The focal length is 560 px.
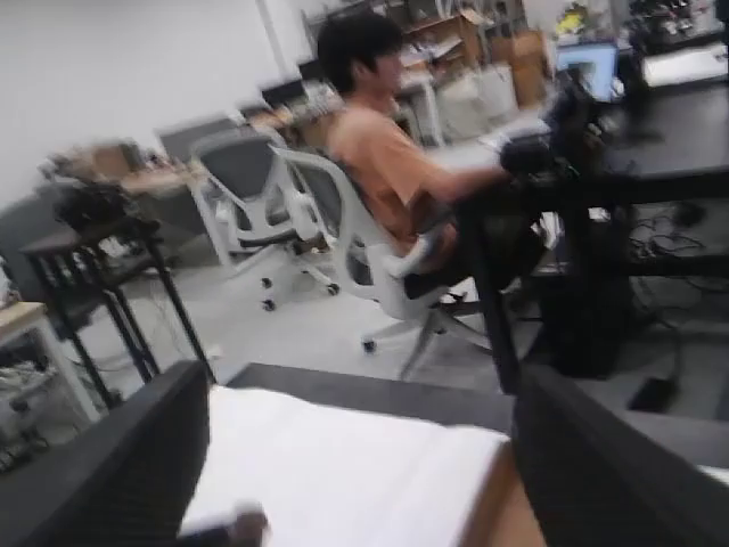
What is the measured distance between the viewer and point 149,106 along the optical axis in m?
5.18

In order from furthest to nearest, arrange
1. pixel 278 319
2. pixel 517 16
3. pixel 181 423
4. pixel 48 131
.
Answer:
pixel 517 16 → pixel 48 131 → pixel 278 319 → pixel 181 423

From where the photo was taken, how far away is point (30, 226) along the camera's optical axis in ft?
8.73

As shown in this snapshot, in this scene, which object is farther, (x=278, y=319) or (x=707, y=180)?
(x=278, y=319)

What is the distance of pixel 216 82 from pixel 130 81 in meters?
0.84

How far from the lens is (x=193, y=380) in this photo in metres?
0.11

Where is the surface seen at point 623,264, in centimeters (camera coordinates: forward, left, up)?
(194.8, -89.5, -5.7)

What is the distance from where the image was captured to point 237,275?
12.424 feet

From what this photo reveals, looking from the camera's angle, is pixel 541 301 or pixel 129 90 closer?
pixel 541 301

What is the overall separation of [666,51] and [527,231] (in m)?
1.02

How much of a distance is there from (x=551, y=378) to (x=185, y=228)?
4.88 meters

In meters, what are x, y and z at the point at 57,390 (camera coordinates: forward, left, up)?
(2.828, 1.539, -0.710)

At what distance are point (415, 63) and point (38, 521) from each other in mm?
5582

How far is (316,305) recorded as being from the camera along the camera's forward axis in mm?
2915

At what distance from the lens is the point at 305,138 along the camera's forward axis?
140.11 inches

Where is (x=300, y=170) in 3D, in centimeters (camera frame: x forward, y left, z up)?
(168.8, 19.5, 23.6)

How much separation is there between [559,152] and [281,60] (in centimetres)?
533.4

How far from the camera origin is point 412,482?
574mm

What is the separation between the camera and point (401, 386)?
73.8cm

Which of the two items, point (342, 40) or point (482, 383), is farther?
point (482, 383)

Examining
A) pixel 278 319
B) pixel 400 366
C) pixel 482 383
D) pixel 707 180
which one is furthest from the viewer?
pixel 278 319

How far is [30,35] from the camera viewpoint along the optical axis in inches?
177.95

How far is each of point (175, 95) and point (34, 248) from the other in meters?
3.64
